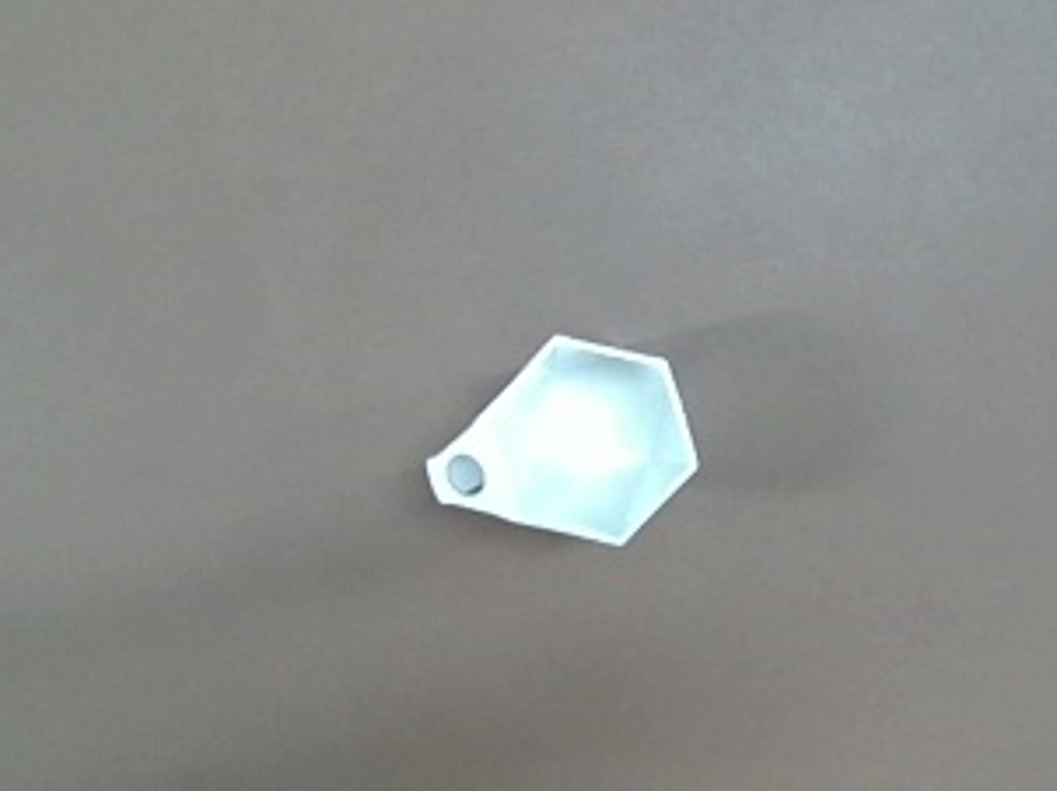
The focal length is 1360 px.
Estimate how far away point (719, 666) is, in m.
0.650
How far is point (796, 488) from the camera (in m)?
0.637
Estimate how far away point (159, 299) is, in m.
0.625
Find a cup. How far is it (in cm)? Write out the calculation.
Position in the image: (575, 442)
Edge pixels: (507, 521), (666, 362)
Apparent span = sqrt((666 - 507)^2 + (521 - 362)^2) = 225 px
True span: about 10.3 cm
Depth = focal length * true span / apparent span = 1360 * 10.3 / 225 = 62.3 cm
